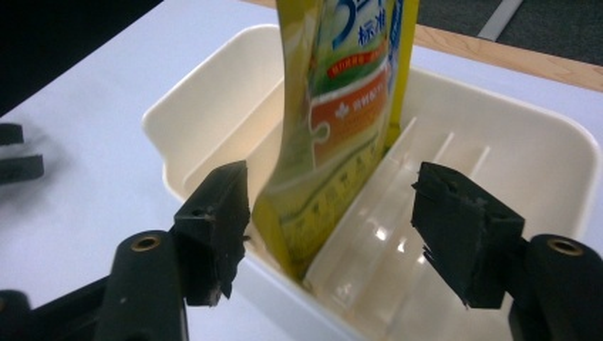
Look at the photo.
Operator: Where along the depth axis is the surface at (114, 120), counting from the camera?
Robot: The estimated depth of the surface at (114, 120) from the camera is 34.7 cm.
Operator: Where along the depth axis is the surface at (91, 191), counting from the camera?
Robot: The estimated depth of the surface at (91, 191) from the camera is 29.6 cm.
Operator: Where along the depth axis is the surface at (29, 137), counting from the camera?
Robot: The estimated depth of the surface at (29, 137) from the camera is 35.2 cm.
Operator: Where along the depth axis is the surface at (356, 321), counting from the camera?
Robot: The estimated depth of the surface at (356, 321) from the camera is 20.3 cm.
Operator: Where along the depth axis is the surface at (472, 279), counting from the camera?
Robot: The estimated depth of the surface at (472, 279) from the camera is 7.4 cm.
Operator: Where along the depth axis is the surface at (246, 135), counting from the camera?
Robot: The estimated depth of the surface at (246, 135) from the camera is 22.4 cm.
